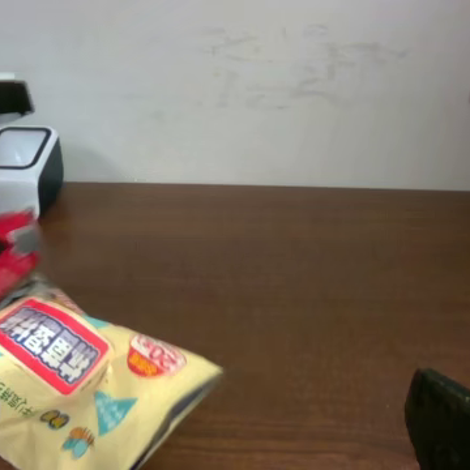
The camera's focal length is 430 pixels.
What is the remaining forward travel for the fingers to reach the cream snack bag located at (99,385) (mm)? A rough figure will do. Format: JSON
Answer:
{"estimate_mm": 133}
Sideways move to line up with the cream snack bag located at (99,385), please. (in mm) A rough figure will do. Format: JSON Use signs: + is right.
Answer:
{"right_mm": -64}
